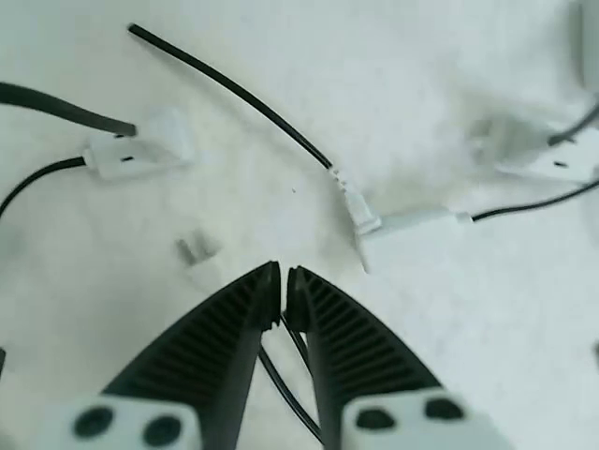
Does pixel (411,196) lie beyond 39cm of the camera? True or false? false
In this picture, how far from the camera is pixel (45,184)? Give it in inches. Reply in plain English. In this image, the depth of pixel (45,184) is roughly 9.3in.
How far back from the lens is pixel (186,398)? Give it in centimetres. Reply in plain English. Measured from the camera, pixel (186,398) is 8.4cm away.
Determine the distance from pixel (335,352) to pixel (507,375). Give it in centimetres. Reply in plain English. The straight-line distance between pixel (335,352) and pixel (507,375) is 19.6cm.
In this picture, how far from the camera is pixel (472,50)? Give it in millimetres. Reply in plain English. The z-distance from the camera to pixel (472,50) is 218mm.
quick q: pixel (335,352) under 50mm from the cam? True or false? false
